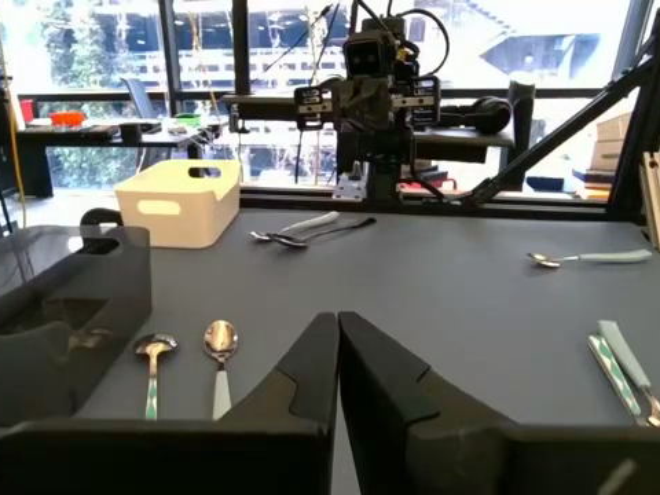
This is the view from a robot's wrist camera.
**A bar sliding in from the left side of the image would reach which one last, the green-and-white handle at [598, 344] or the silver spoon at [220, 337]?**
The green-and-white handle

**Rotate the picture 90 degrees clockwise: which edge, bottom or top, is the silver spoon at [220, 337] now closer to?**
Top

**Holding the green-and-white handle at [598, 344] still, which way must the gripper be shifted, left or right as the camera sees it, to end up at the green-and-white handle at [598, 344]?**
Right

